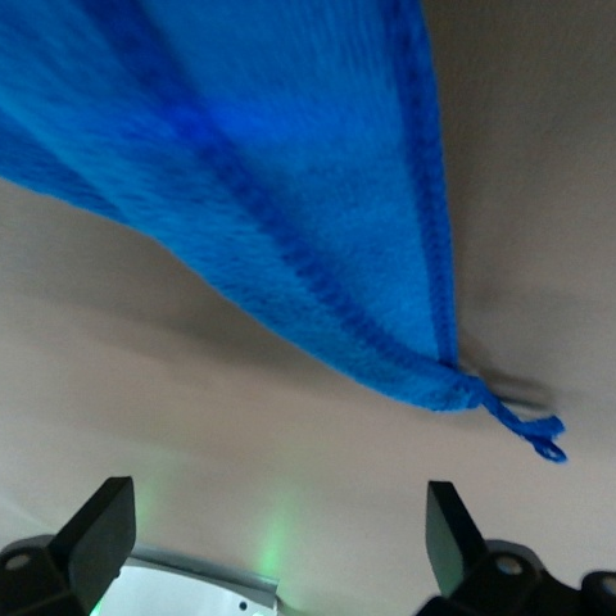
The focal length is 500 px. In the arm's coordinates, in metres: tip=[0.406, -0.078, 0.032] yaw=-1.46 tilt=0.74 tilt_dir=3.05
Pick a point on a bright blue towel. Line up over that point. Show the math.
Bright blue towel: at (258, 134)
Spot straight below the gripper: (305, 397)
Offset right in the picture: about -0.001 m
Offset up in the picture: about 0.120 m
Picture right, in the arm's axes = (cos(yaw), sin(yaw)) = (cos(-1.46), sin(-1.46)) = (0.111, -0.994)
Picture up, in the arm's axes = (-sin(yaw), cos(yaw)) = (0.994, 0.111)
Move = offset right * picture right + offset up * picture up = -0.001 * (0.111, -0.994) + 0.120 * (0.994, 0.111) = (0.119, 0.014) m
New position = tip + move = (0.406, -0.078) + (0.119, 0.014) = (0.525, -0.064) m
Distance to move = sqrt(0.119^2 + 0.014^2) = 0.120 m
Lined up to begin with (within 0.02 m)? 0.120 >= 0.02, so no
